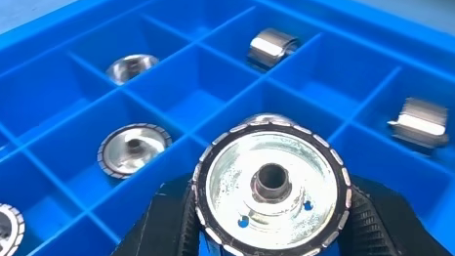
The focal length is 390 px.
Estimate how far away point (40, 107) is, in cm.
22.8
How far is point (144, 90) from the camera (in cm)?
21.9
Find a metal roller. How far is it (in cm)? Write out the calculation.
Position in the image: (270, 191)
Edge pixels: (206, 150), (328, 245)
Size in the image = sqrt((328 - 206)^2 + (245 - 150)^2) = 155 px
Physical size: about 3.4 cm
Depth = focal length * physical size / size in the image = 390 * 3.4 / 155 = 8.6 cm
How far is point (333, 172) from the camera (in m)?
0.087
